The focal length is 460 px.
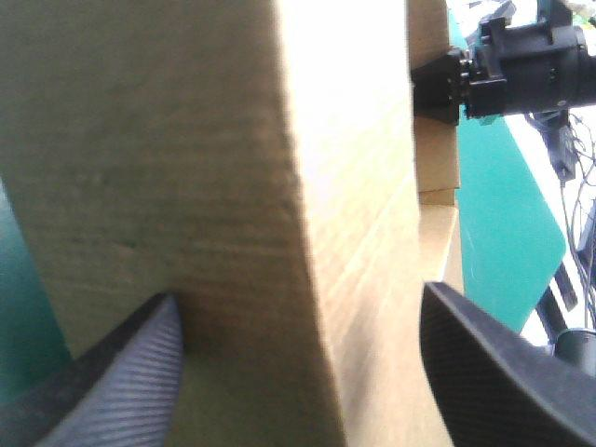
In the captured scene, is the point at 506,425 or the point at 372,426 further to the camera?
the point at 372,426

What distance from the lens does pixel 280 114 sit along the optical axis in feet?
0.282

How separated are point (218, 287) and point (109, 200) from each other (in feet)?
0.117

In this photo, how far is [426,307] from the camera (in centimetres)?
11.2

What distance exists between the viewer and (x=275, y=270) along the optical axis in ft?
0.326

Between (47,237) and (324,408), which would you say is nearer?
(324,408)

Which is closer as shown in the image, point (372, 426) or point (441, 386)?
point (441, 386)

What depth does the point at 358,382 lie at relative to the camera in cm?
11.8

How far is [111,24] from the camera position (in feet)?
0.321

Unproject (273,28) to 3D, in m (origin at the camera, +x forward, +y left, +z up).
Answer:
(0.081, 0.004, 0.030)

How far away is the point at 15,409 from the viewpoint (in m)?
0.070

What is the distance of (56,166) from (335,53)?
77mm

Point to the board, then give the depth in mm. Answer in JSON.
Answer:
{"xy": [232, 168], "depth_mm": 95}

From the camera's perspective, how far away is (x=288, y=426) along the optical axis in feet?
0.374

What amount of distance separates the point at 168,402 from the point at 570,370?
0.269ft

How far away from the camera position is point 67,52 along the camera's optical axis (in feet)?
0.347

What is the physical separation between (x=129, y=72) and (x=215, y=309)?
58 mm

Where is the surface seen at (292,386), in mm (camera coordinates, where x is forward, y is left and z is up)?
(109, 0, -44)
